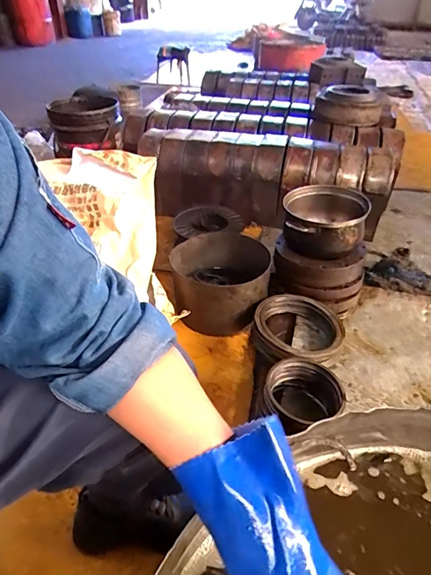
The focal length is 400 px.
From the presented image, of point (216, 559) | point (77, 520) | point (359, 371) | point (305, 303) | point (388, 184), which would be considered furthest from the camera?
point (388, 184)

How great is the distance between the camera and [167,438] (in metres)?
0.330

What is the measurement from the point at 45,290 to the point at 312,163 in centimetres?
122.2

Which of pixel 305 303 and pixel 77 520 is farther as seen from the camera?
pixel 305 303

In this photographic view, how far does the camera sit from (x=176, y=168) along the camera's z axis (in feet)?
4.980

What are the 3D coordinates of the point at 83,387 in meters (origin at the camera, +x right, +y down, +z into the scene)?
(-0.111, 0.084, 0.332)

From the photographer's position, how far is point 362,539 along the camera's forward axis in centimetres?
40.9

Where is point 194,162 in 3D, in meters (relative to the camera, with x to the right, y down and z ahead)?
(-0.079, -0.473, 1.495)

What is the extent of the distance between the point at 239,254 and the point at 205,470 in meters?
0.851

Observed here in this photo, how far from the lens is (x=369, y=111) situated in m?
1.696

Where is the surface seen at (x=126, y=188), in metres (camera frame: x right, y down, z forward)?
(-0.229, -0.255, 1.025)

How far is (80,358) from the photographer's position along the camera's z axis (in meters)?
0.338

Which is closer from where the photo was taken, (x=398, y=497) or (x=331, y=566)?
(x=331, y=566)

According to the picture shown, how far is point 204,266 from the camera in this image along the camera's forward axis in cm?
114.7

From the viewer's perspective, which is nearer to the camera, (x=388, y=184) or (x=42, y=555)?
(x=42, y=555)

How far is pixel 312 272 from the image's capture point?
1.002m

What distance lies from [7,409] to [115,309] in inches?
6.75

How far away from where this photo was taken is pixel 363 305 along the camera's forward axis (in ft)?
3.575

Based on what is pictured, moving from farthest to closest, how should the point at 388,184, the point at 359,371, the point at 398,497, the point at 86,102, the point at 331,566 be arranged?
the point at 86,102 > the point at 388,184 > the point at 359,371 > the point at 398,497 > the point at 331,566

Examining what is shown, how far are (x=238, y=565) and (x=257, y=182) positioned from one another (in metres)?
1.207

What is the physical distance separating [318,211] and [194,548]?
0.918m

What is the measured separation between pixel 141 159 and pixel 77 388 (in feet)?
2.807

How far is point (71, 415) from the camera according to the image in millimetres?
385
